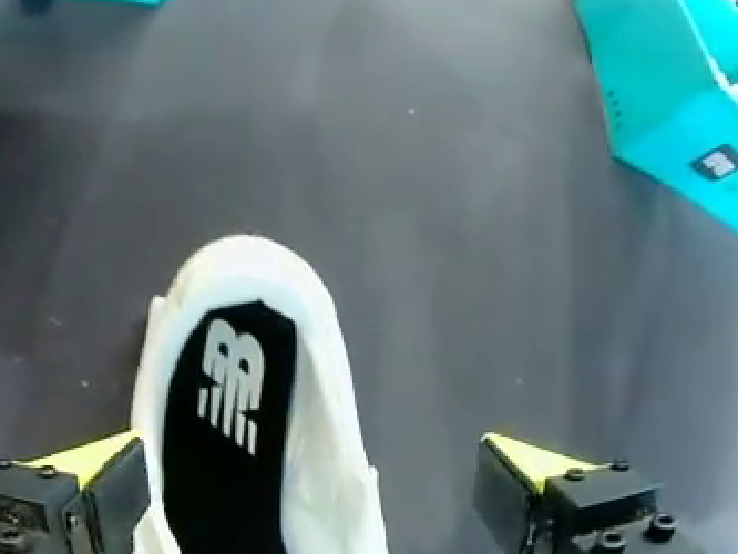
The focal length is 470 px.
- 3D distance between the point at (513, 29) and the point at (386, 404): 363 millimetres
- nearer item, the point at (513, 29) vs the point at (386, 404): the point at (386, 404)
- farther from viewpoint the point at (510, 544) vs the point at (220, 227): the point at (220, 227)
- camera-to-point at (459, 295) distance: 297 millimetres
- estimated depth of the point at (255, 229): 261 millimetres
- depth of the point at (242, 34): 290 millimetres
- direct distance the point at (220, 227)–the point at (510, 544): 222 millimetres
